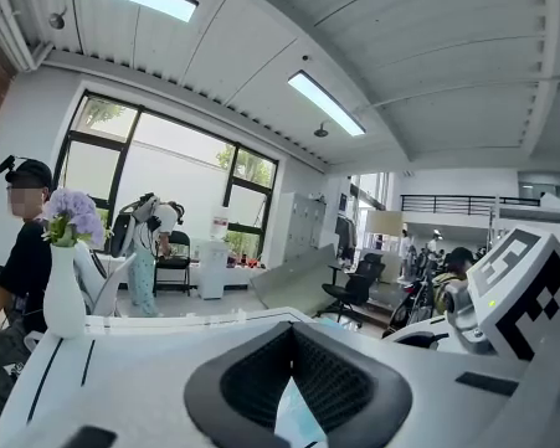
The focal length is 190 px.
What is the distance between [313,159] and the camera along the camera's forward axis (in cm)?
393.8

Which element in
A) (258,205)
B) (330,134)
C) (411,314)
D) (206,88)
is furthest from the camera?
(258,205)

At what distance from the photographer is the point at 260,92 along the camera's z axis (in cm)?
223.8

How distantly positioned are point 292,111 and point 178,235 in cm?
241.7

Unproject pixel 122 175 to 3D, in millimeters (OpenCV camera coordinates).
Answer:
(-2252, -702, 2217)

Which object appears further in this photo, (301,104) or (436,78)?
(301,104)

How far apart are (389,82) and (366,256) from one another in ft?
7.94

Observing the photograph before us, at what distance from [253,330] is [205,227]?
2846 mm

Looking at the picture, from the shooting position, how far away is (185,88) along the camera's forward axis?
7.330 feet

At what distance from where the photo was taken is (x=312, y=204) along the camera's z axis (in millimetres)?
3524

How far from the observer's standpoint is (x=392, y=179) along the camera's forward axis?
509.1 cm

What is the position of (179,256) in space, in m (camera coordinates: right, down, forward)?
(-1.418, 0.447, 2.457)

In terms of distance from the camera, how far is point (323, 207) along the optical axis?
3.73 meters

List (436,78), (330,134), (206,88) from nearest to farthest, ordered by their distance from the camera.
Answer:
(436,78) → (206,88) → (330,134)

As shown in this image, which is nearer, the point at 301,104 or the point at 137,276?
the point at 137,276

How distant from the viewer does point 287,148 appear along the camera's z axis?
347.9cm

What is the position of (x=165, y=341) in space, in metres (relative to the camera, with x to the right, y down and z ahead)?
(-0.283, 0.287, 0.376)

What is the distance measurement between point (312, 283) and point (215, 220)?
6.122 feet

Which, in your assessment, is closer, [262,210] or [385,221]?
[262,210]

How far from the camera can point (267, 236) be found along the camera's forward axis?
12.144ft

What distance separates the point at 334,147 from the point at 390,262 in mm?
3004

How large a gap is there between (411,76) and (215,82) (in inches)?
91.59

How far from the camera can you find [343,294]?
232.8cm
